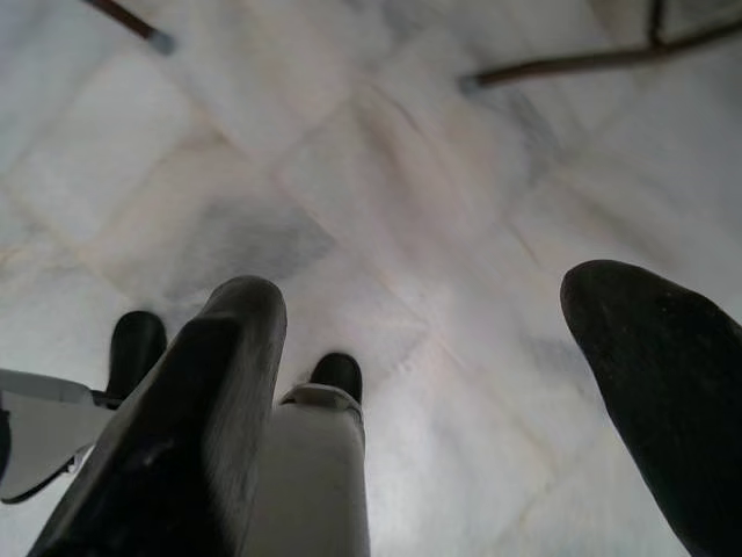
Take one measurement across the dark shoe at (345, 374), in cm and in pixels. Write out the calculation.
True span ≈ 6.3 cm
Endpoints: (318, 363), (361, 382)
Apparent span = √((361 - 318)² + (382 - 363)²) = 47 px
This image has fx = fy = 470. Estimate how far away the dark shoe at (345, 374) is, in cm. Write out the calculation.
Depth = focal length × true span / apparent span = 470 × 6.3 / 47 = 63.0 cm
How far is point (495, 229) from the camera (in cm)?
67.5
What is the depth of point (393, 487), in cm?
63.6
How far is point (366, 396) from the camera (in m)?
0.636
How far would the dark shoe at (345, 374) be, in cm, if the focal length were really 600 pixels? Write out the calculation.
Depth = focal length × true span / apparent span = 600 × 6.3 / 47 = 80.4 cm
